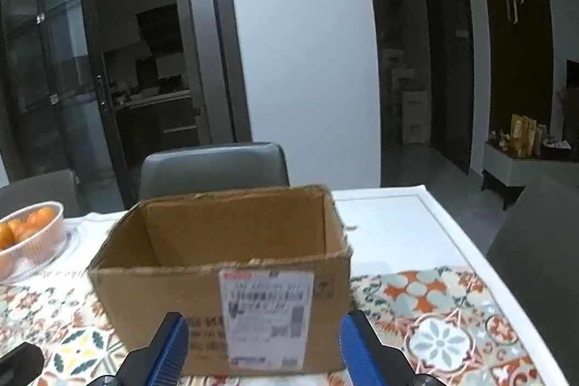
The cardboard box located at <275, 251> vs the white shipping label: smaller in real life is the white shipping label.
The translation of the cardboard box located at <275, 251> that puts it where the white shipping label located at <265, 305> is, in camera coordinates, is 1cm to the left, 4cm down and 14cm back.
